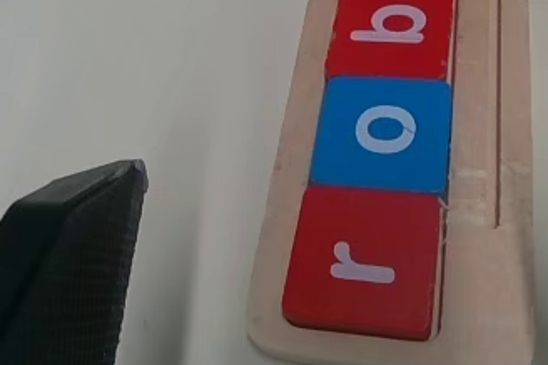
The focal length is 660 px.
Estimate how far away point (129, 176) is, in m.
0.10
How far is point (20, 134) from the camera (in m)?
0.17
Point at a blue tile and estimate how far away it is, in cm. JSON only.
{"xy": [381, 126], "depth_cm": 14.2}
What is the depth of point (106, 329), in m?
0.09
